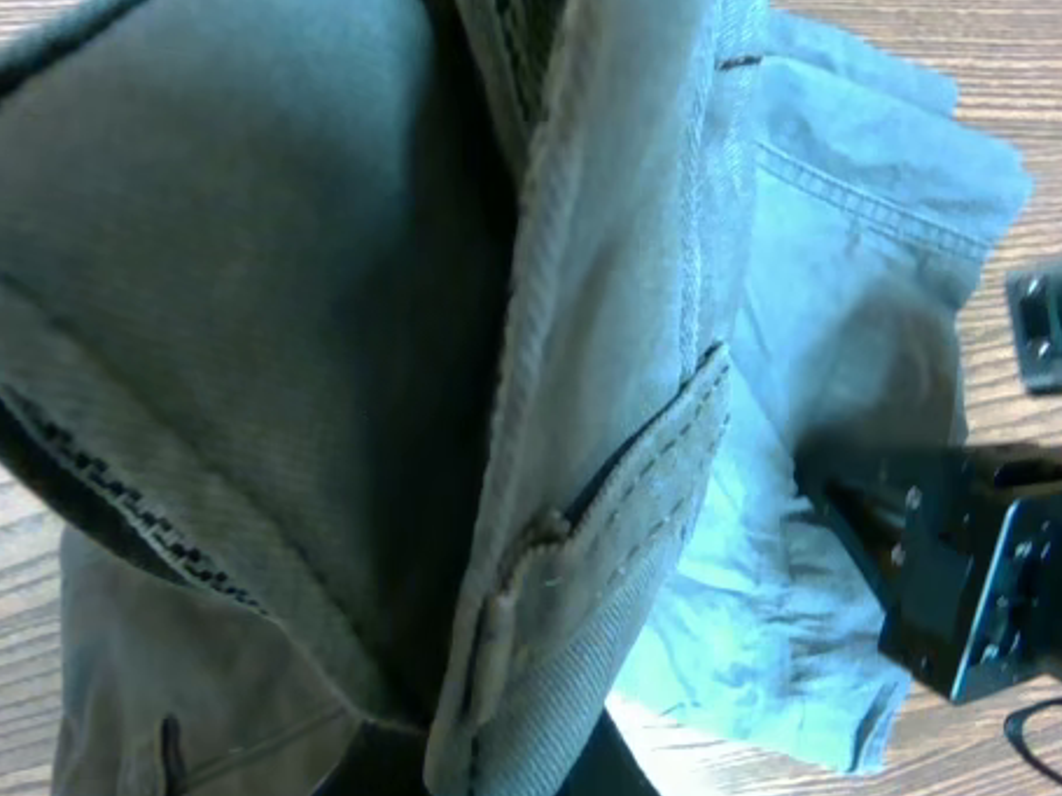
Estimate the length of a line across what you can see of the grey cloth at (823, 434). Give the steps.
True size ≈ 29.6 cm
Endpoints: (752, 740), (909, 65)
Size in the image = √((909 − 752)² + (740 − 65)²) = 693 px
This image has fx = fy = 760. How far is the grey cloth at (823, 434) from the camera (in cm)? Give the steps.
Distance = focal length × true size / size in the image = 760 × 29.6 / 693 = 32.5 cm
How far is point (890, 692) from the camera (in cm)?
32.6
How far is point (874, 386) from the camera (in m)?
0.32
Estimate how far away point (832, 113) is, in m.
0.32
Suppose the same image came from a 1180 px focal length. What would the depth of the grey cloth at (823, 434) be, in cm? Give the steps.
Distance = focal length × true size / size in the image = 1180 × 29.6 / 693 = 50.4 cm
